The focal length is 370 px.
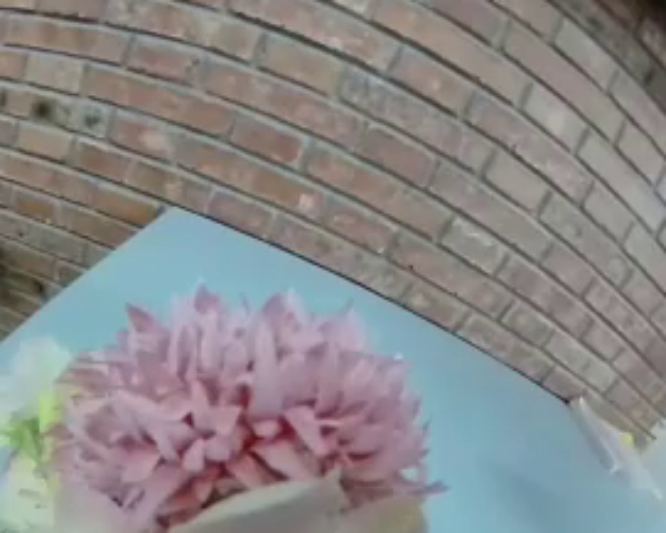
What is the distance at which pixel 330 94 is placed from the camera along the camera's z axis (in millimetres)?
543

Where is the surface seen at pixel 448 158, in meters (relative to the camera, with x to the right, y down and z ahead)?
(0.172, -0.160, 0.586)

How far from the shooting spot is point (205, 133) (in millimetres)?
542

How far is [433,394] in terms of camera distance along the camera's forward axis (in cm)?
45.2

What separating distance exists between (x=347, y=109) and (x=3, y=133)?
1.863 ft

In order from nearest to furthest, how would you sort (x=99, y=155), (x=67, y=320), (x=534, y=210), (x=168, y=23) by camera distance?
(x=67, y=320) < (x=168, y=23) < (x=99, y=155) < (x=534, y=210)

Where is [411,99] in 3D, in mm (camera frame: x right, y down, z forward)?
(117, -236, 555)

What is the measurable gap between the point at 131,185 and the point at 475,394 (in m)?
0.61

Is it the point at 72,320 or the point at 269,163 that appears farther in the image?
the point at 269,163

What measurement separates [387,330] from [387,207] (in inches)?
7.40

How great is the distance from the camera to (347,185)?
1.930ft

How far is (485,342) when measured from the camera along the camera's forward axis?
2.290 feet

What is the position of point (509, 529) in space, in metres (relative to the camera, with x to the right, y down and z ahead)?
(0.185, 0.229, 0.302)

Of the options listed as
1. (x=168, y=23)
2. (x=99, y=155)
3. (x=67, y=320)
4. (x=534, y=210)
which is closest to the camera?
(x=67, y=320)

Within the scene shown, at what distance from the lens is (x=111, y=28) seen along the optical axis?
18.54 inches

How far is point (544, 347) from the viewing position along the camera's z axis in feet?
2.33

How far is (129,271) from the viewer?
34.3 centimetres

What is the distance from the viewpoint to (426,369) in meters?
0.50

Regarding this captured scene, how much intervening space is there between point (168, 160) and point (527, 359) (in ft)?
2.39

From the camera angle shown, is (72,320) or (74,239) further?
(74,239)

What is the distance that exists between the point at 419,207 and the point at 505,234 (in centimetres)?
15.1

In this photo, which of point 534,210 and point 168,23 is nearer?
point 168,23

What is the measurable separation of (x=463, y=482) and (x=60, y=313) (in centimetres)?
39.5
